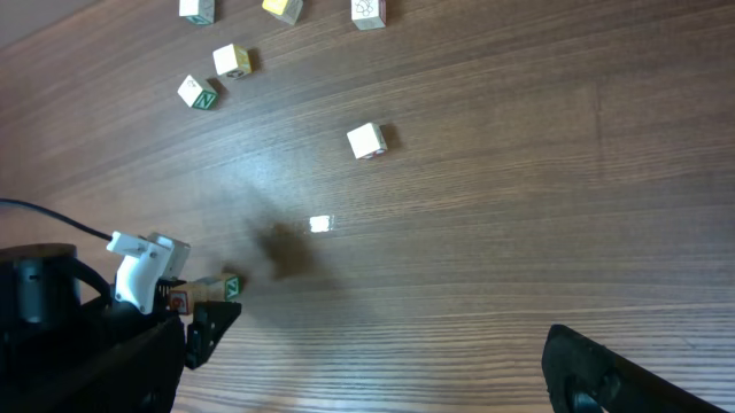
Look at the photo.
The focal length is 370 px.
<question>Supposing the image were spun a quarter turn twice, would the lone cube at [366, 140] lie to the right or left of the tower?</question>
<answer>Left</answer>
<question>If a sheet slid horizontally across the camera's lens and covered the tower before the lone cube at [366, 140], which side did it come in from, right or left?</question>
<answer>Left</answer>
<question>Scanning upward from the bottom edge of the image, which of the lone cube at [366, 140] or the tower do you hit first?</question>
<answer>The tower</answer>
